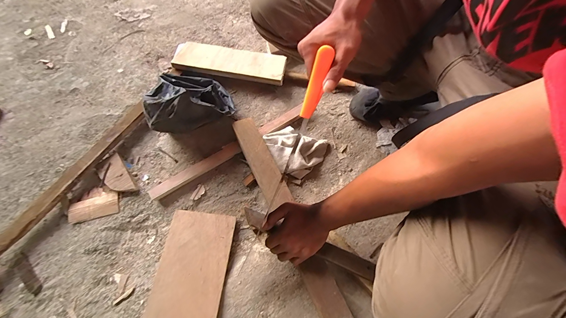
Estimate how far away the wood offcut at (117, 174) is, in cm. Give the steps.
Edge pixels: (114, 152), (136, 190)
Real span: about 10.3 cm
Span in the image = sqrt((136 - 114)^2 + (190 - 152)^2) = 44 px
Focal length: about 250 px
Distance from the camera = focal length * real span / span in the image = 250 * 10.3 / 44 = 58.5 cm
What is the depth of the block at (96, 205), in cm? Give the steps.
Edge pixels: (67, 211), (118, 197)
Real span: about 11.9 cm
Span in the image = sqrt((118 - 67)^2 + (211 - 197)^2) = 53 px
Distance from the camera = focal length * real span / span in the image = 250 * 11.9 / 53 = 56.1 cm
